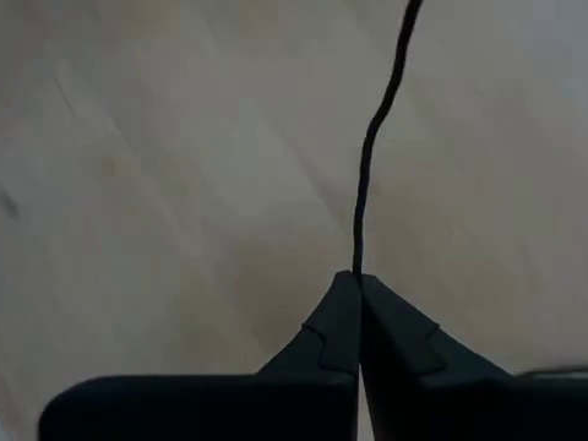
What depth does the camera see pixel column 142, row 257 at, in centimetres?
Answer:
13.3 centimetres
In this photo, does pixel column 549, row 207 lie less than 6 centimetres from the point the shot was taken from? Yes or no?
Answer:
no
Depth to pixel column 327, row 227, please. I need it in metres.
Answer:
0.129 metres
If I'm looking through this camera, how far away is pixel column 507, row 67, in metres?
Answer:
0.126 metres
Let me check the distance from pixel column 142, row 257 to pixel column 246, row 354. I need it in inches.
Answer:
1.8 inches
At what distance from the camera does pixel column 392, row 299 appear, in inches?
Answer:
3.4 inches
